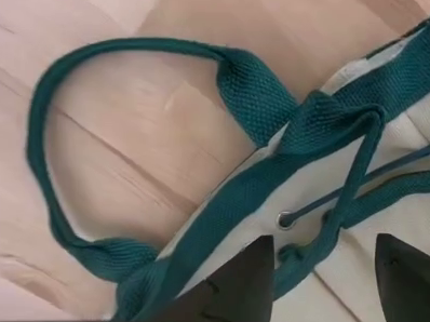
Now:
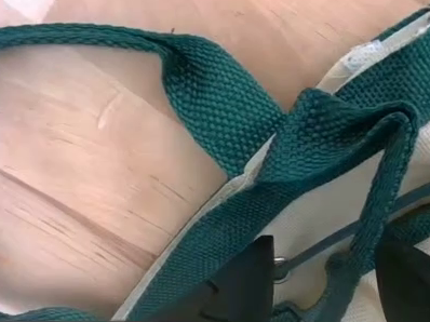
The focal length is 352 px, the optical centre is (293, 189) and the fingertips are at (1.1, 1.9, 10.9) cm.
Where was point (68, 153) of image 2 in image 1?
[141, 125]
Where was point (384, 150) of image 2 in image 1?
[364, 135]
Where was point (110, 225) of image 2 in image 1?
[165, 179]
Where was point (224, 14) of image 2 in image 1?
[259, 33]
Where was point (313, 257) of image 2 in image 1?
[312, 211]
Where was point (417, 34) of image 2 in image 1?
[390, 57]
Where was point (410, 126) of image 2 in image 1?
[379, 121]
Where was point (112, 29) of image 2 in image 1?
[186, 42]
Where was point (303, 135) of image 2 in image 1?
[309, 122]
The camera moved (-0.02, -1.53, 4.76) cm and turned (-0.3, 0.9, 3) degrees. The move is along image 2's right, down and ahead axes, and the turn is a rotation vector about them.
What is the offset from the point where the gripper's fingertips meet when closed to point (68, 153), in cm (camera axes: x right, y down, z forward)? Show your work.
In image 1: (141, 125)
Lens distortion: small
Corrected for the turn = (141, 125) rotated by (0.3, -0.9, -3) degrees = (131, 131)
Disparity in x = 131 - 68 = 63 px
Pixels from centre = 131 - 293 = -162 px
Depth = (focal length * move right - pixels from centre * move ahead) / disparity = (352 * (-0.02) - (-162) * 4.76) / 63 = (-7.04 - (-771.12)) / 63 = 764.08 / 63 = 12.1 cm
Right of the camera = (x - centre x) * depth / focal length = (68 - 293) * 12.1 / 352 = -7.7 cm
Down from the camera = (y - centre y) * depth / focal length = (153 - 189) * 12.1 / 352 = -1.2 cm
Offset = (right, down, depth) - fingertips = (-7.7, -1.2, 12.1) - (1.1, 1.9, 10.9) = (-8.8, -3.1, 1.2) cm
Would closing now pinch that exact spot? no
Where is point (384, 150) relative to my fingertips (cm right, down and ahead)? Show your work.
In image 1: (364, 135)
Lens distortion: small
Corrected for the turn = (364, 135) rotated by (0.3, -0.9, -3) degrees = (355, 130)
Disparity in x = 355 - 384 = -29 px
Pixels from centre = 355 - 293 = 62 px
Depth = (focal length * move right - pixels from centre * move ahead) / disparity = (352 * (-0.02) - 62 * 4.76) / (-29) = (-7.04 - 295.12) / (-29) = -302.16 / (-29) = 10.4 cm
Right of the camera = (x - centre x) * depth / focal length = (384 - 293) * 10.4 / 352 = 2.7 cm
Down from the camera = (y - centre y) * depth / focal length = (150 - 189) * 10.4 / 352 = -1.2 cm
Offset = (right, down, depth) - fingertips = (2.7, -1.2, 10.4) - (1.1, 1.9, 10.9) = (1.6, -3.1, -0.5) cm
Would closing now pinch that exact spot? no
